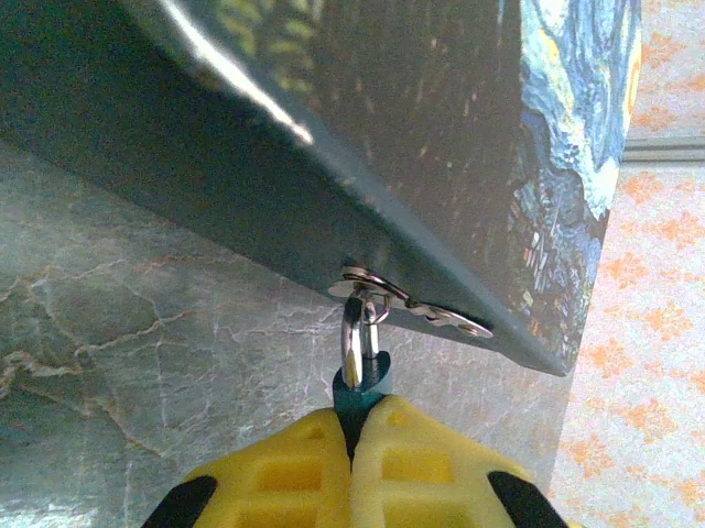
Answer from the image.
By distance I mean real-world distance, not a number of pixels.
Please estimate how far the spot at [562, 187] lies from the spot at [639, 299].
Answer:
67.5 cm.
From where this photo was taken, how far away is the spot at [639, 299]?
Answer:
64.5 cm.
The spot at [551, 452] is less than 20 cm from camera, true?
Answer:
No.
